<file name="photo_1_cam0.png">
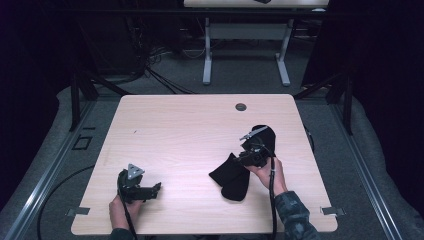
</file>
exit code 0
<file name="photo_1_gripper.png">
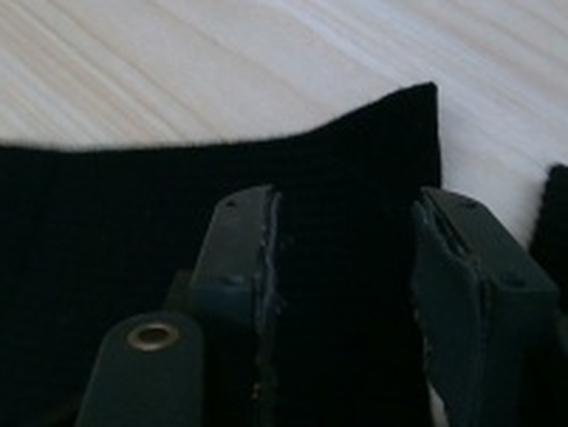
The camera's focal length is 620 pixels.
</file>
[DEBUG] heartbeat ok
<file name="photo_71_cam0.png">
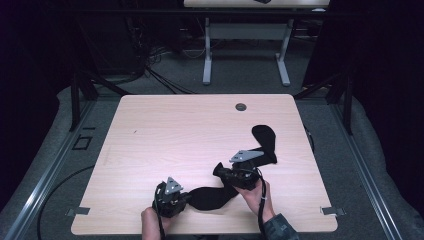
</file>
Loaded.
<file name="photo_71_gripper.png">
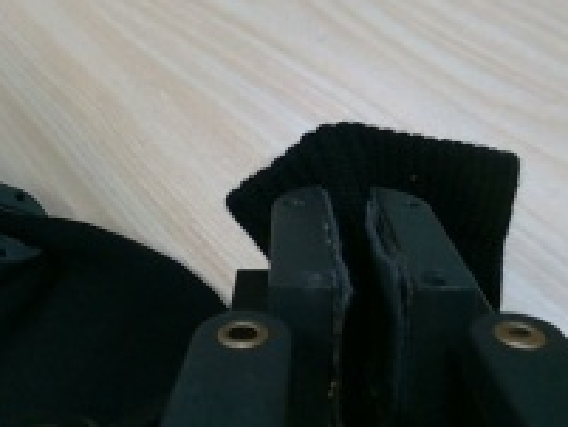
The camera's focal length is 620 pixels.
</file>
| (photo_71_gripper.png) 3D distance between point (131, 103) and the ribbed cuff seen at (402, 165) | 16.0 centimetres |
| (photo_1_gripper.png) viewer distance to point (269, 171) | 16.2 centimetres |
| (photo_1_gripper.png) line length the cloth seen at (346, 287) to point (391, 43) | 7.0 centimetres |
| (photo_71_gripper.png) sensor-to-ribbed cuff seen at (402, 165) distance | 10.7 centimetres |
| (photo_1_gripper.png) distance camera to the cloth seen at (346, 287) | 14.2 centimetres |
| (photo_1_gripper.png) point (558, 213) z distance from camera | 14.3 centimetres |
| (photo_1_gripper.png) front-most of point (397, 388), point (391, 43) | point (397, 388) |
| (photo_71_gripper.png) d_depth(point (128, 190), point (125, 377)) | 4.0 centimetres |
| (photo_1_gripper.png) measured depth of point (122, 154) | 17.2 centimetres |
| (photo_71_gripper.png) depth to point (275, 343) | 6.9 centimetres |
